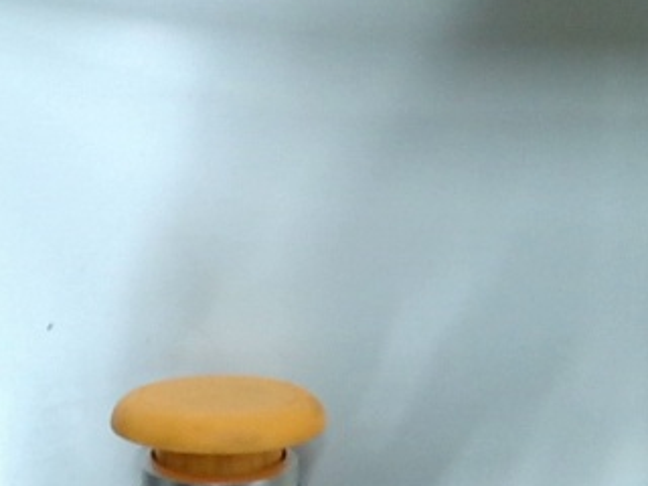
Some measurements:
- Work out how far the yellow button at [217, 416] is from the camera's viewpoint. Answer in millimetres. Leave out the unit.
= 137
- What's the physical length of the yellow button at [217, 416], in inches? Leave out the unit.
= 1.4
